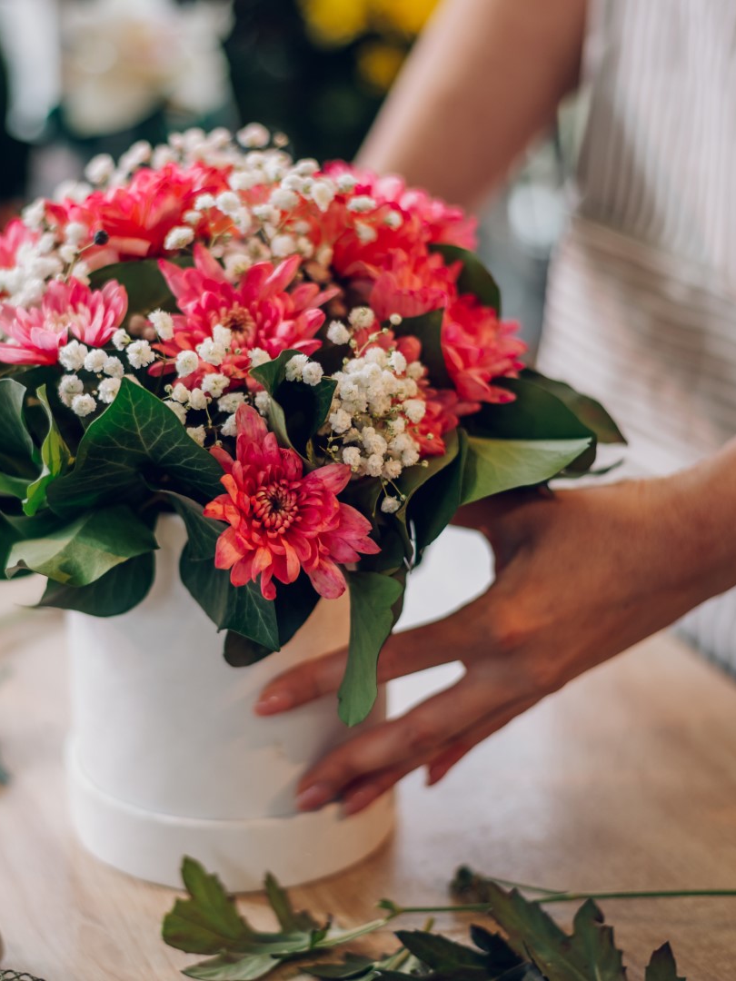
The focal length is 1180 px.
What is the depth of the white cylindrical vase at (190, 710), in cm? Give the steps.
Opposite edges: (176, 514), (176, 888)
True size ≈ 20.0 cm
Size in the image = 888 - 514 = 374 px
Distance from the camera = focal length * true size / size in the image = 1180 * 20.0 / 374 = 63.1 cm
